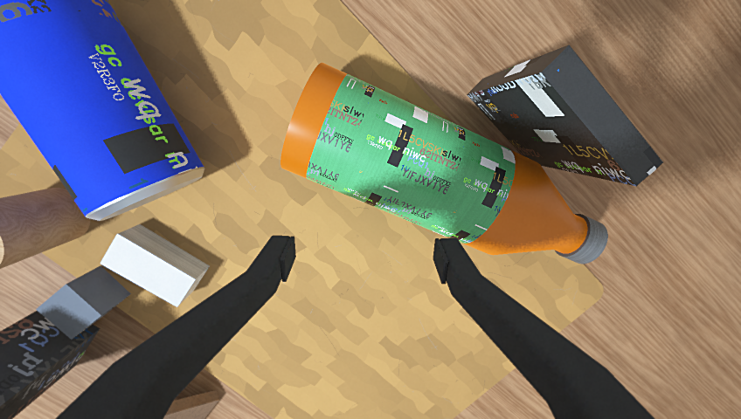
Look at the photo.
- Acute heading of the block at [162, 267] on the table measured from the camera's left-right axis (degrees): 36
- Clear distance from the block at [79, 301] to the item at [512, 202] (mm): 162
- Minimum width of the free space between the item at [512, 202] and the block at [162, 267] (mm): 103
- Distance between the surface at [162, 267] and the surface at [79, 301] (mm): 58
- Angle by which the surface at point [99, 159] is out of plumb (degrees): 77
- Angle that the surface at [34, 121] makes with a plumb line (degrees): 71
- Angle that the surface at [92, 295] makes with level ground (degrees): 90
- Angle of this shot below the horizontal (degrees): 76
